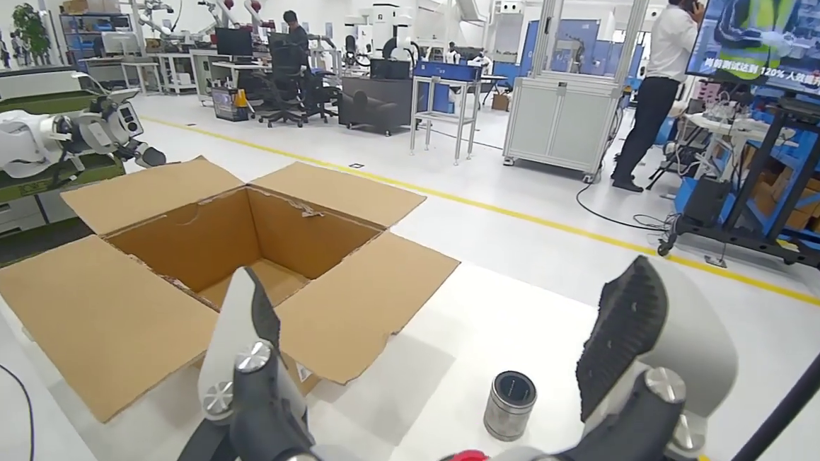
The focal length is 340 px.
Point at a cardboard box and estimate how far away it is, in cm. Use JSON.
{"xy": [119, 305], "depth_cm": 32.0}
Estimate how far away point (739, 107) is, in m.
2.28
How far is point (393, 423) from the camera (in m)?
0.41
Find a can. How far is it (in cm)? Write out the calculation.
Pixel: (512, 396)
Edges: (500, 439), (519, 372)
Span in the image = √((519 - 500)² + (439 - 372)²) = 70 px
True span ≈ 8.1 cm
Depth = focal length × true span / span in the image = 340 × 8.1 / 70 = 39.3 cm
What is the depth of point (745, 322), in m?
1.62
